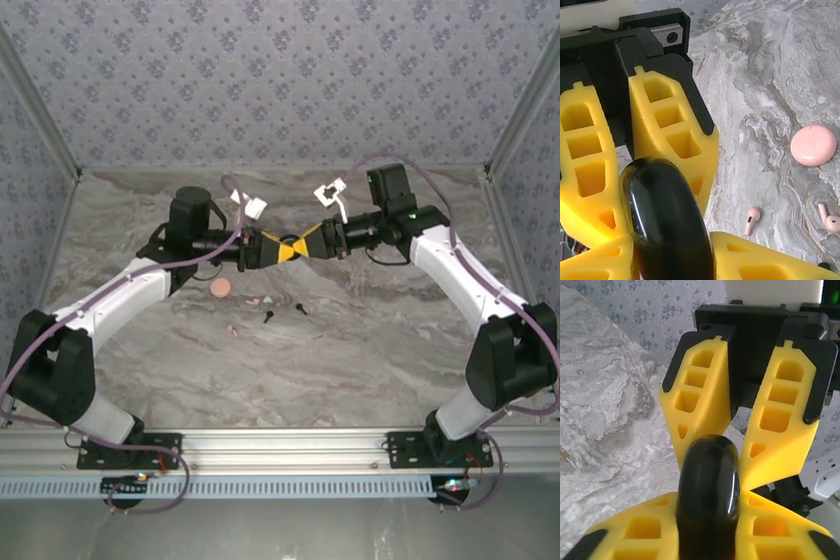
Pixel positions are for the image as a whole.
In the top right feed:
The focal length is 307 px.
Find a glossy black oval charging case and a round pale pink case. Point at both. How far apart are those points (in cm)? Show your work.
Glossy black oval charging case: at (661, 211), depth ≈ 8.1 cm
Round pale pink case: at (812, 144), depth ≈ 34.2 cm
Difference across the image ≈ 16.3 cm
Depth difference = 34.2 - 8.1 = 26.1 cm
Distance = sqrt(difference across the image^2 + depth difference^2) = sqrt(16.3^2 + 26.1^2) = 30.8 cm
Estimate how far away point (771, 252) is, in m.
0.08
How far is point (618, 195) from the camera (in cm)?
10.0
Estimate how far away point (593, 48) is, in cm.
12.7
